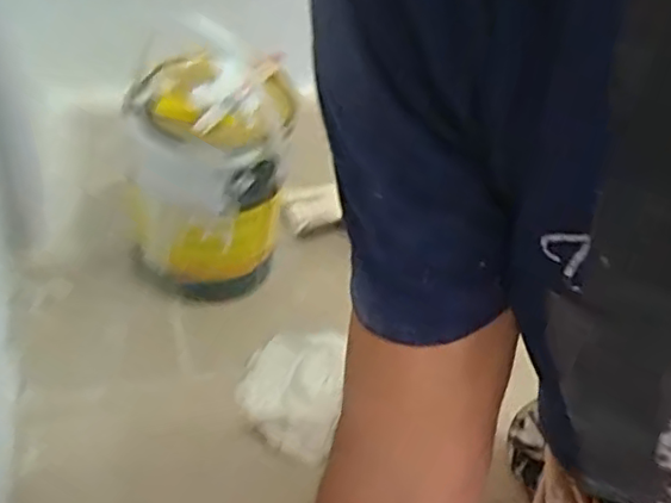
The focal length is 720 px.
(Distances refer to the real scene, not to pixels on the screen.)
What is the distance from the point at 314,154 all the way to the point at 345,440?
60.0 centimetres

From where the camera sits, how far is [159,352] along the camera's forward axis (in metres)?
0.753

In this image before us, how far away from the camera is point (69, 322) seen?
772mm

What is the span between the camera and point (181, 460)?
665mm

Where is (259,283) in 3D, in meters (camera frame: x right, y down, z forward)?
(-0.088, 0.037, 0.827)

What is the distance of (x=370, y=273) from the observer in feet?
0.970

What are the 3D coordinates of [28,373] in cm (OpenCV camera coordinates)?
(-29.8, 11.9, 69.7)

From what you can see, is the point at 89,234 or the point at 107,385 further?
the point at 89,234

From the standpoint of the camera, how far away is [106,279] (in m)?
0.816

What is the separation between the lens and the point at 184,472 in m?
0.657

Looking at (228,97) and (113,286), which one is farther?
(113,286)

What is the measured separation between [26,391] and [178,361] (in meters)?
0.146

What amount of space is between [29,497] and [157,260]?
0.265 meters

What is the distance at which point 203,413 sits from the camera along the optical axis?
708mm

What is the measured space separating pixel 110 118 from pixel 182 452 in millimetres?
402

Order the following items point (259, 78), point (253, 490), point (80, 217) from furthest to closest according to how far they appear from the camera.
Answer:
point (80, 217)
point (259, 78)
point (253, 490)

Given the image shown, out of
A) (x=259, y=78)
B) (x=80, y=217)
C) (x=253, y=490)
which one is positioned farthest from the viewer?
(x=80, y=217)

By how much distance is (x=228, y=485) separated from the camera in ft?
2.151

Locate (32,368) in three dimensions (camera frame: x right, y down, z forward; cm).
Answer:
(-29.9, 11.6, 71.0)

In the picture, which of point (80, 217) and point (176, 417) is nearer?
point (176, 417)

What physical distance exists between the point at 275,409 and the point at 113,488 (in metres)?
0.171

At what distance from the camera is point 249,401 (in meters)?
0.724

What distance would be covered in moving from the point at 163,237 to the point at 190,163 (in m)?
0.120
